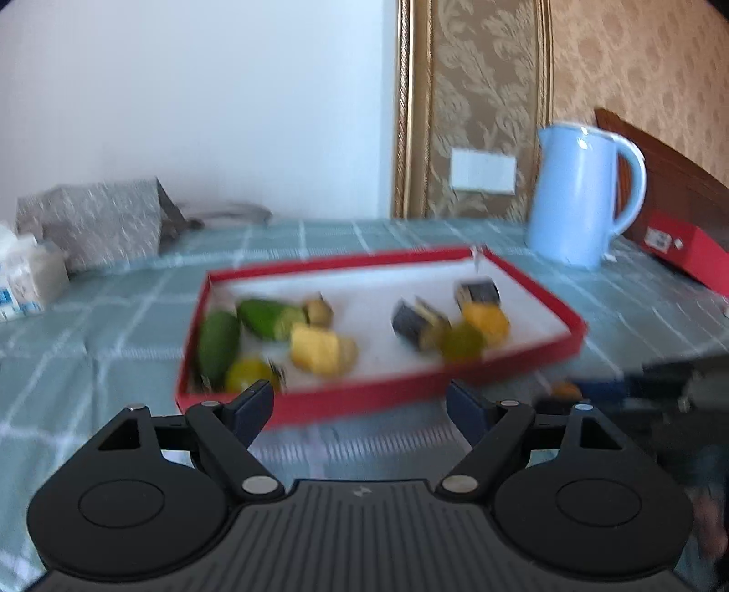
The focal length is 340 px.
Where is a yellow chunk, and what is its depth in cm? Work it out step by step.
Pixel: (320, 352)
Endpoints: (290, 341), (354, 363)
Size in the image = sqrt((354 - 290)^2 + (363 - 341)^2) = 68 px
Physical size: about 5.0 cm
Distance from the camera = focal length * physical size / size in the image = 340 * 5.0 / 68 = 25.0 cm
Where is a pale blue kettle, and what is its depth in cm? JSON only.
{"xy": [573, 222], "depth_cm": 46.1}
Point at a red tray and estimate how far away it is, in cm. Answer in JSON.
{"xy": [358, 393], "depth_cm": 19.2}
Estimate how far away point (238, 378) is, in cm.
19.2
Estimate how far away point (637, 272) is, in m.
0.48
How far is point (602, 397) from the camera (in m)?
0.18
